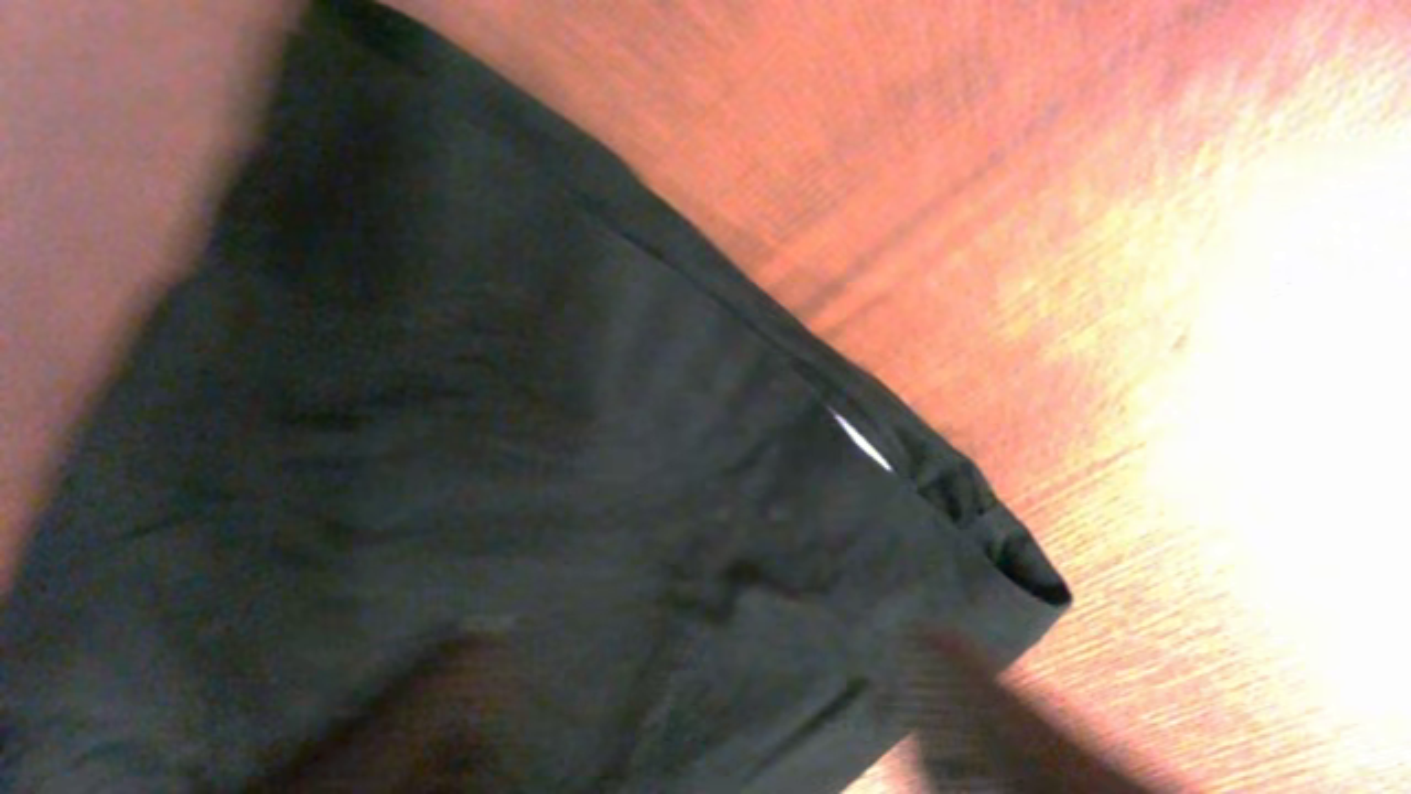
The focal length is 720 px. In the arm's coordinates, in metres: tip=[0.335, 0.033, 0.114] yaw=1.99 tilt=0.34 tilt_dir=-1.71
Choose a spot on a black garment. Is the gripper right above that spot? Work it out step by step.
Black garment: at (464, 415)
Going straight down, the gripper lands at: (826, 409)
Error right in the image ~ -0.130 m
Error up in the image ~ -0.014 m
Image right, in the arm's axes = (cos(yaw), sin(yaw)) = (cos(1.99), sin(1.99)) = (-0.407, 0.913)
Image up, in the arm's axes = (-sin(yaw), cos(yaw)) = (-0.913, -0.407)
Move = error right * image right + error up * image up = -0.130 * (-0.407, 0.913) + (-0.014) * (-0.913, -0.407) = (0.066, -0.113) m
Target = tip + move = (0.335, 0.033) + (0.066, -0.113) = (0.401, -0.080) m
Distance to move = sqrt(0.066**2 + (-0.113)**2) = 0.131 m
Lined up (within 0.02 m)? 0.131 >= 0.02, so no
